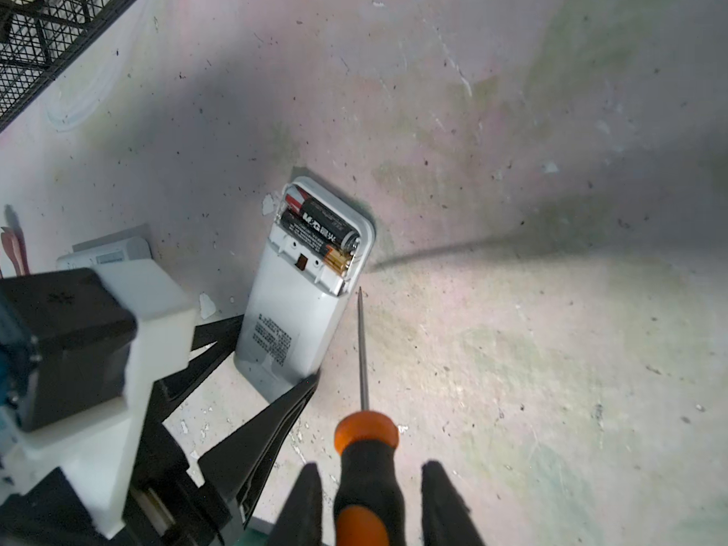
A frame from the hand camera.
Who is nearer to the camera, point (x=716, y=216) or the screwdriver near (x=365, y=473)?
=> screwdriver near (x=365, y=473)
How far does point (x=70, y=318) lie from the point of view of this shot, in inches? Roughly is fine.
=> 4
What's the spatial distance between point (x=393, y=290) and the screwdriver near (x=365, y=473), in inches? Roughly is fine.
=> 4
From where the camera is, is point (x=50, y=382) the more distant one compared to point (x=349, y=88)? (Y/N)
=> N
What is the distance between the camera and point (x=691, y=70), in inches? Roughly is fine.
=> 4
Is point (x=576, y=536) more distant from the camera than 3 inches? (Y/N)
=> Y
